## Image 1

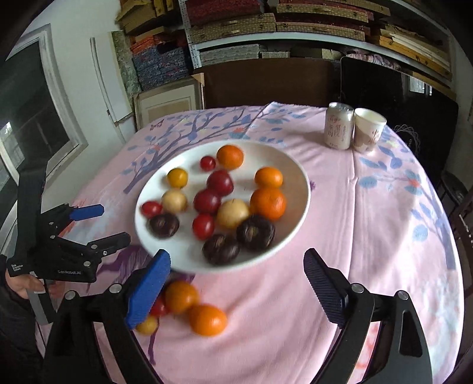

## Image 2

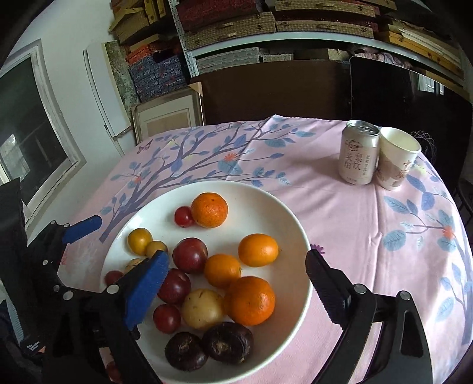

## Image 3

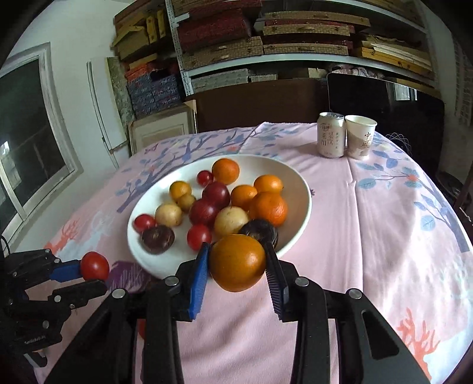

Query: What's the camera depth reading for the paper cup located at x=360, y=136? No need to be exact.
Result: 29 centimetres.
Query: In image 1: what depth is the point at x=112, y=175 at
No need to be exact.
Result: 40 centimetres.
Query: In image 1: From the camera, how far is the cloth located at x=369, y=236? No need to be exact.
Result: 19 centimetres.
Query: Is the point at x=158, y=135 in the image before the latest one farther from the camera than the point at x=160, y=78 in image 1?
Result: No.
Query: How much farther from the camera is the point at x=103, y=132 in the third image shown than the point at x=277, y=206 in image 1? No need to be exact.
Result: 86 centimetres.
